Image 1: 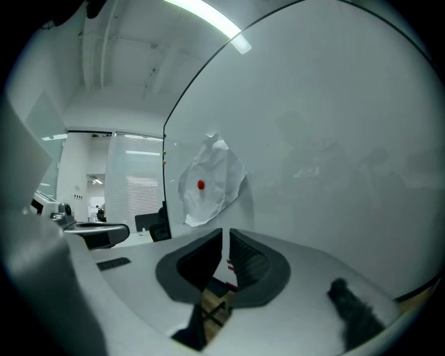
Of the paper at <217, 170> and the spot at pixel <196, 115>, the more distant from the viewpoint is the spot at pixel <196, 115>.
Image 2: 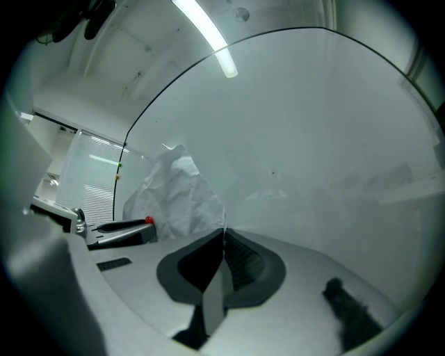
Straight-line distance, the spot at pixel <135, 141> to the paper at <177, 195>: 39.9 centimetres.
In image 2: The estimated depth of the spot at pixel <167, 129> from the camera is 21.6 centimetres.
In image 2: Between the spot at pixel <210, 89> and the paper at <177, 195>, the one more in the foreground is the paper at <177, 195>.
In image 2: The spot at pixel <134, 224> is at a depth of 15.0 centimetres.
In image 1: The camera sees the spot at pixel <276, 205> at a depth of 16.9 centimetres.
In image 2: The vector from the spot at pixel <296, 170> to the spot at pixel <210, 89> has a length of 22.1 centimetres.
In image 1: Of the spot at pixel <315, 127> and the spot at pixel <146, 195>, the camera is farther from the spot at pixel <146, 195>.
